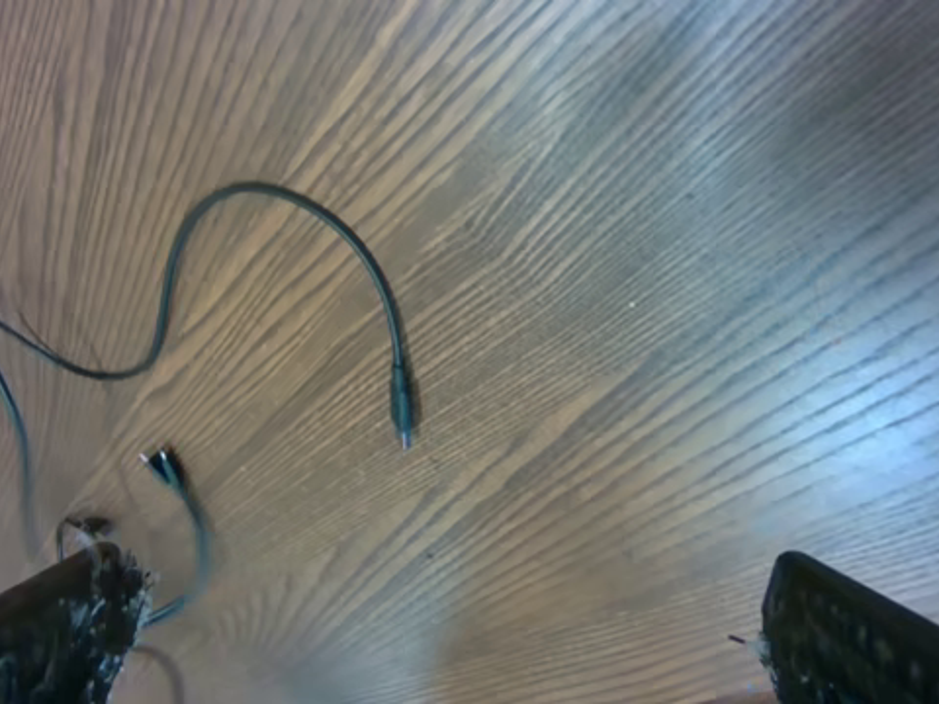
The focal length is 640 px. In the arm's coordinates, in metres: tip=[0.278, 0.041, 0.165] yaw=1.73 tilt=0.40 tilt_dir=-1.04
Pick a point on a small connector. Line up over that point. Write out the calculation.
Small connector: pixel (402, 384)
Spot straight below the gripper: (639, 205)
Gap right in the picture ≈ -0.101 m
Gap up in the picture ≈ -0.107 m
Picture right, in the arm's axes = (cos(yaw), sin(yaw)) = (cos(1.73), sin(1.73)) = (-0.159, 0.987)
Picture up, in the arm's axes = (-sin(yaw), cos(yaw)) = (-0.987, -0.159)
Move = gap right * picture right + gap up * picture up = -0.101 * (-0.159, 0.987) + (-0.107) * (-0.987, -0.159) = (0.122, -0.083) m
New position = tip + move = (0.278, 0.041) + (0.122, -0.083) = (0.400, -0.042) m
Distance to move = sqrt(0.122^2 + (-0.083)^2) = 0.148 m
Already lined up (within 0.02 m)? 0.148 >= 0.02, so no
